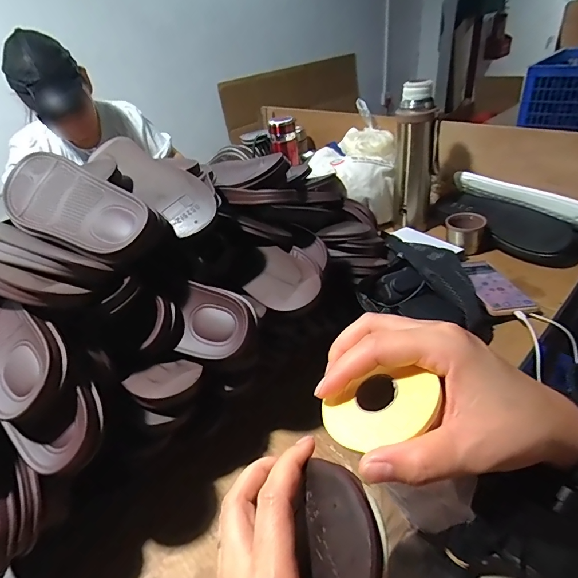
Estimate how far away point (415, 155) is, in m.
0.754
